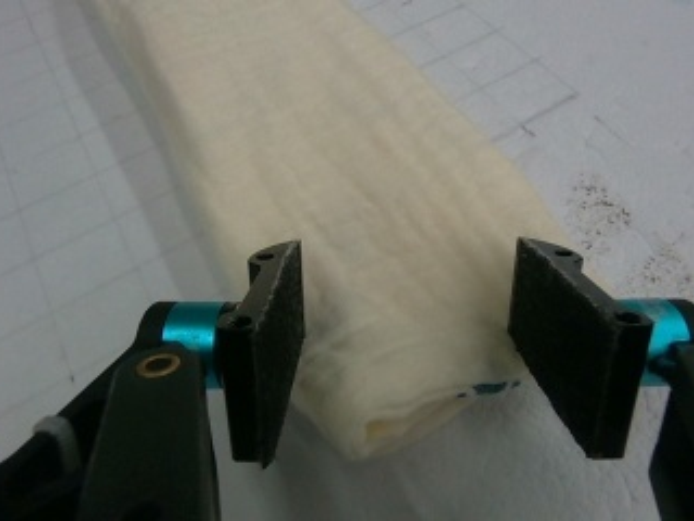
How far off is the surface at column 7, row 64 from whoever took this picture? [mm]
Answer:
Around 175 millimetres.
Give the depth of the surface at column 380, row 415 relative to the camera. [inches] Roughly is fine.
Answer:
Around 4 inches.
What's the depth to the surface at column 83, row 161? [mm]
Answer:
Around 149 millimetres.
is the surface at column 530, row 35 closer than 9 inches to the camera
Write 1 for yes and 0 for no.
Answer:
1
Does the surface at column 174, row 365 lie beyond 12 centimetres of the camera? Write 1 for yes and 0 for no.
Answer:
0
